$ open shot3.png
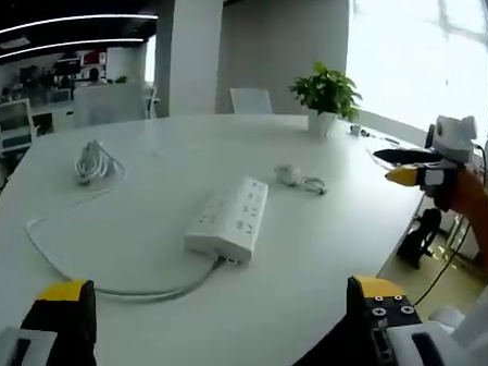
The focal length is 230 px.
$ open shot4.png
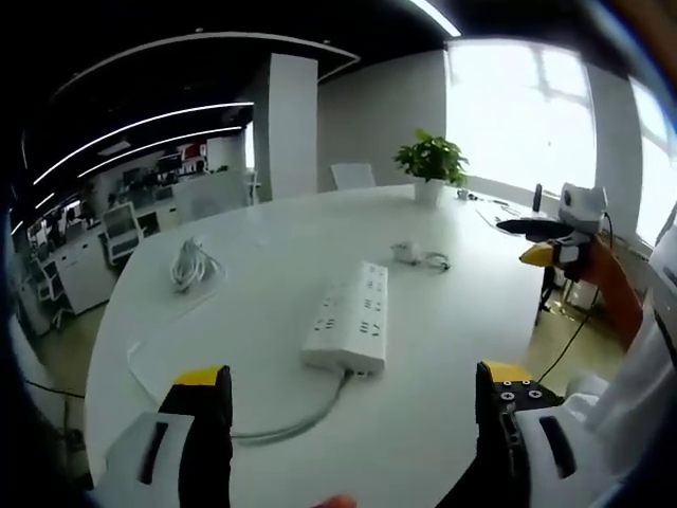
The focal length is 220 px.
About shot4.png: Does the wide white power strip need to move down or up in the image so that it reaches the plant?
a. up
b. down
a.

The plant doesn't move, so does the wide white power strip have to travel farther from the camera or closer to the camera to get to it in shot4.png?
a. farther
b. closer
a.

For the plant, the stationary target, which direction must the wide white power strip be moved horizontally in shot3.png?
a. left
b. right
b.

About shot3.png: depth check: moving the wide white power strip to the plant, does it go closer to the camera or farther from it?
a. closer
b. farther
b.

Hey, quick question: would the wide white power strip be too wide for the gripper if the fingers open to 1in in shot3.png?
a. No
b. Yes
b.

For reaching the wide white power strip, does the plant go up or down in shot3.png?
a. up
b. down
b.

